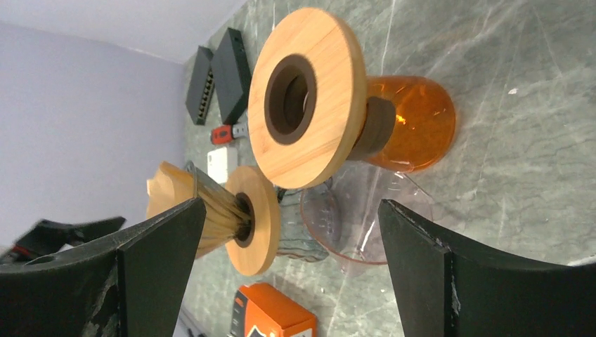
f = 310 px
So how far away from us is point [400, 285] in this picture, in centimeters? No need to be exact. Just the number.
Answer: 12
Please determine how far apart point [54, 180] and point [11, 166] are. Answer in centimeters. No need to be exact. Just the number.
Answer: 8
Point [243, 210] is how far from the camera, in centimeters? No need to be exact. Just the number.
Answer: 32
